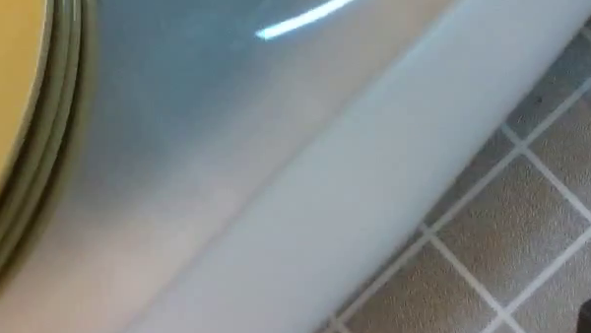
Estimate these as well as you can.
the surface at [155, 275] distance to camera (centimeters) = 33.4
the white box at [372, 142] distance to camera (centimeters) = 19.2
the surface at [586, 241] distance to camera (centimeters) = 32.6
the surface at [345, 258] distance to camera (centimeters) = 19.2
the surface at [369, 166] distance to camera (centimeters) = 19.2
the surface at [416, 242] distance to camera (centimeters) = 33.1
